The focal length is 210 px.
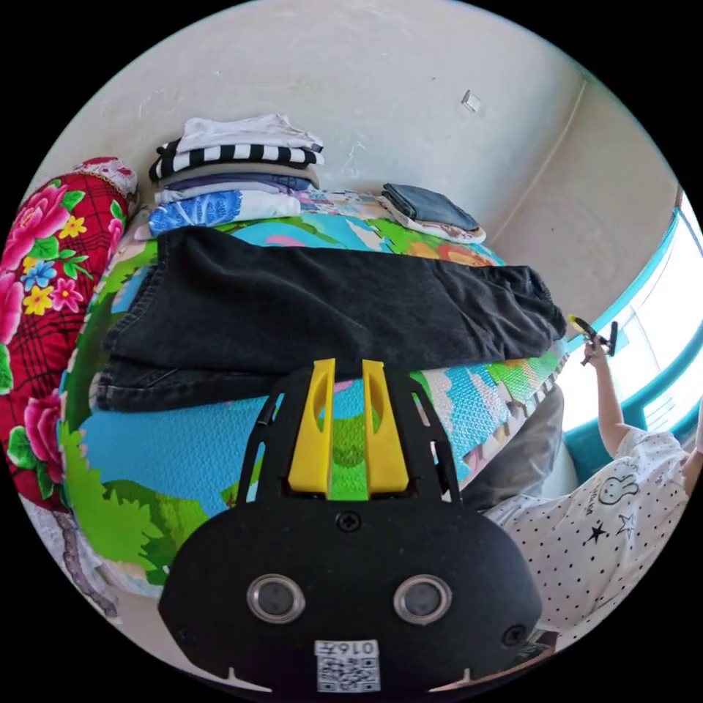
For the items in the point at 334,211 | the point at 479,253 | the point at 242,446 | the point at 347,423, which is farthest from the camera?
the point at 479,253

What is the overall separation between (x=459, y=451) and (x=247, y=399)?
13.87 inches

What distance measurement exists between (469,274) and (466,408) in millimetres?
492

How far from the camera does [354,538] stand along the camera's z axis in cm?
4.2

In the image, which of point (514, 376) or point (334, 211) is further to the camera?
point (334, 211)

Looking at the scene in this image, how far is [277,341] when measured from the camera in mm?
309

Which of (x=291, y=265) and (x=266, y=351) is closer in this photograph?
(x=266, y=351)

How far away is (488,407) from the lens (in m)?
0.372

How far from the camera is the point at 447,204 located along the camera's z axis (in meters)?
0.872

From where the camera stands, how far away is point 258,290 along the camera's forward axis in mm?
327

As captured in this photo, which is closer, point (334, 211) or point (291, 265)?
point (291, 265)

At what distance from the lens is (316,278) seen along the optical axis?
41.3 cm

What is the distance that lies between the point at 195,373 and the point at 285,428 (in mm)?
265

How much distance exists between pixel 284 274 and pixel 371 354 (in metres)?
0.248

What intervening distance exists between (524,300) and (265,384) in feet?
3.039

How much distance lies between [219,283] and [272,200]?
0.396m

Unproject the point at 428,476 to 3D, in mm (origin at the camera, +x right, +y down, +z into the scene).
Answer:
(25, 41, 62)

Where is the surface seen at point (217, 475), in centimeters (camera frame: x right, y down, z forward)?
(-17.2, 14.7, 20.0)

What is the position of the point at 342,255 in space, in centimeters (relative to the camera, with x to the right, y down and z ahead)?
(-3.3, -26.1, 48.9)

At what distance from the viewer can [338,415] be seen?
288 mm

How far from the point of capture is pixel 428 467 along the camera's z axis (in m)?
0.065

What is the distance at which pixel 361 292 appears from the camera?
1.407 ft

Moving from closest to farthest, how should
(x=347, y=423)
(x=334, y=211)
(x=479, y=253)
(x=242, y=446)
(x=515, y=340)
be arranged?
(x=242, y=446) → (x=347, y=423) → (x=515, y=340) → (x=334, y=211) → (x=479, y=253)
